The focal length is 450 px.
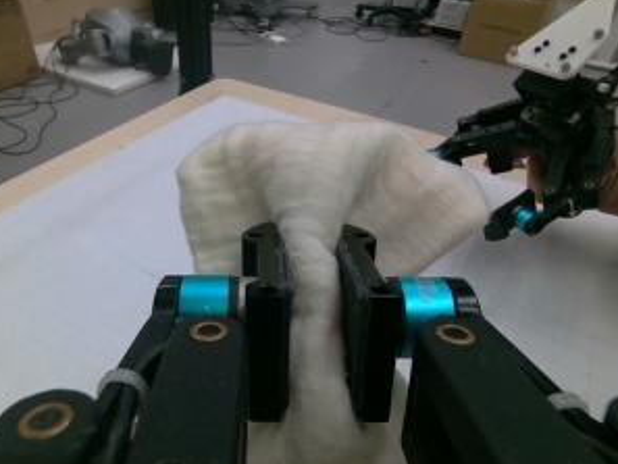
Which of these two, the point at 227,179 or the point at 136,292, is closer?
the point at 227,179

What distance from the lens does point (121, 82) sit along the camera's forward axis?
214.8cm

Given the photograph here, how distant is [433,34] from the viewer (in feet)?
11.03

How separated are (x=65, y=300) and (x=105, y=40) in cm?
232.8

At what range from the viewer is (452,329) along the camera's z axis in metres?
0.07

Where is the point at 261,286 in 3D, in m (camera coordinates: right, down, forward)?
(-0.009, 0.010, 0.079)

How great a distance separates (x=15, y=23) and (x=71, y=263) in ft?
7.46

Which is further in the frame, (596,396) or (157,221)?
(157,221)

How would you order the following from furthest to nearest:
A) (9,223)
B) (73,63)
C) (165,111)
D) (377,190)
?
(73,63)
(165,111)
(9,223)
(377,190)

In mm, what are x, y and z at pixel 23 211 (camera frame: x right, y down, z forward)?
(-263, -19, 390)

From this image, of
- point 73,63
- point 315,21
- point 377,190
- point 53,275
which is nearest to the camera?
point 377,190

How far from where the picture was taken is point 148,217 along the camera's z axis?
1.324 ft

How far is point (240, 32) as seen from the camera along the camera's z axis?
3.02 m

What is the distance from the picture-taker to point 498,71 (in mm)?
2812

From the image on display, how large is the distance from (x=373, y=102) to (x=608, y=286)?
199.0cm

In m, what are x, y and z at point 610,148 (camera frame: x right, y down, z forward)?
(0.211, -0.058, 0.342)

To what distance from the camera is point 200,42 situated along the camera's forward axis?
1361mm

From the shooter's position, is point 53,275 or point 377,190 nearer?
point 377,190

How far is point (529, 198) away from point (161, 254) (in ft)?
0.93

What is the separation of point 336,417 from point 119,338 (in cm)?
25.7

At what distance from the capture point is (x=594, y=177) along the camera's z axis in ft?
1.06

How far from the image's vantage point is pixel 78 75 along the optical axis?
7.126 feet

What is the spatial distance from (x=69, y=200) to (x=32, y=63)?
225.1cm
